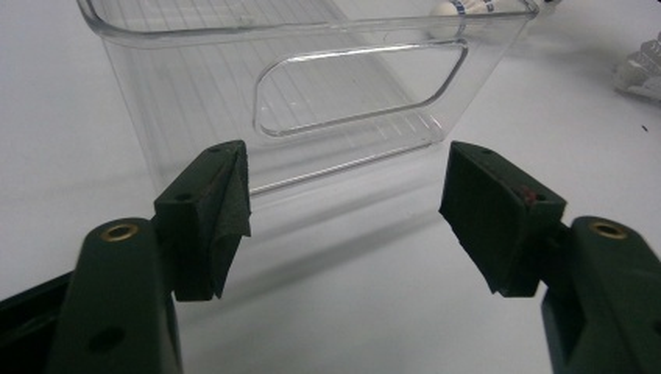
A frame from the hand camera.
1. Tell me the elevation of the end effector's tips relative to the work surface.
48 millimetres
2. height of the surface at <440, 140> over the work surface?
0 millimetres
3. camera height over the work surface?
130 millimetres
